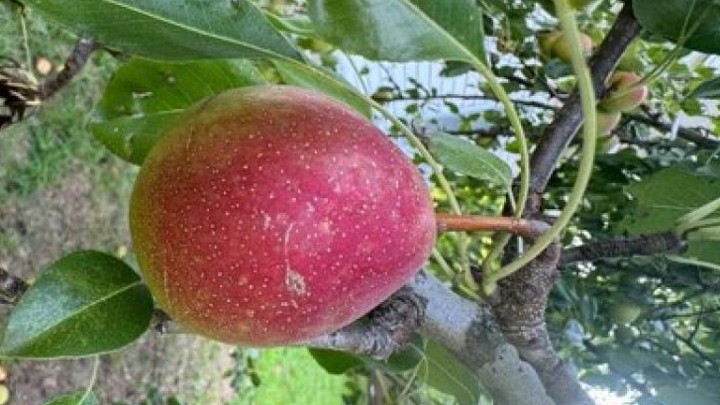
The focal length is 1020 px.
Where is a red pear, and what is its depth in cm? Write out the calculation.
Location: (278, 217)
Endpoints: (131, 224), (430, 209)
Span in the image = √((430 − 131)² + (224 − 209)²) = 299 px
Physical span ≈ 7.2 cm
Distance from the camera = focal length × physical span ÷ span in the image = 1020 × 7.2 ÷ 299 = 24.6 cm
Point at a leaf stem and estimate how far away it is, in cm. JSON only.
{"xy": [584, 149], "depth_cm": 23.2}
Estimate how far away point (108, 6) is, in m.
0.23
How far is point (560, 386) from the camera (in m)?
0.29
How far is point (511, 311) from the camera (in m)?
0.27
